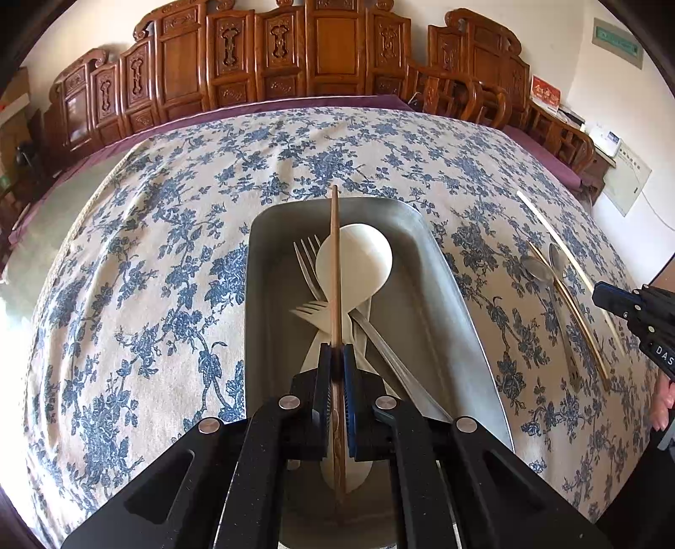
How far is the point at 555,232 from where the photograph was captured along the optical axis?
0.28 m

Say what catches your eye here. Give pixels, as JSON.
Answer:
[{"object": "brown chopstick", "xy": [334, 262]}]

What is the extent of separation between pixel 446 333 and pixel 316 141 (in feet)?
1.12

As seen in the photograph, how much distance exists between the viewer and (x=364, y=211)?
0.627 ft

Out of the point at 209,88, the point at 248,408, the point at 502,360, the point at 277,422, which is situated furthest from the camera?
the point at 209,88

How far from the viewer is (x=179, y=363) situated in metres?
0.16

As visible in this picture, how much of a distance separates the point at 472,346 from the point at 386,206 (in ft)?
0.39

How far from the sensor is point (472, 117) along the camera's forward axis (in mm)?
589

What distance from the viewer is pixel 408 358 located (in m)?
0.17

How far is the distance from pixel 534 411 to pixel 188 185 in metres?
0.45

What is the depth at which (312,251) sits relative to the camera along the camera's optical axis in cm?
19.6

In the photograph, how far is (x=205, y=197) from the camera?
269 millimetres

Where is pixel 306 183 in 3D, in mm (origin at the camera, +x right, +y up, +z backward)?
(-36, 122, -286)

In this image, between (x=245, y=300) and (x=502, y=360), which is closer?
(x=245, y=300)

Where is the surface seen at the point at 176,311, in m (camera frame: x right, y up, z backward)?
(-0.132, -0.020, -0.183)

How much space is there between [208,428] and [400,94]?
1.34 meters

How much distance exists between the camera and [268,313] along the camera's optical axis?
0.587 ft

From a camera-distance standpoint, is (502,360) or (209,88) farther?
(209,88)
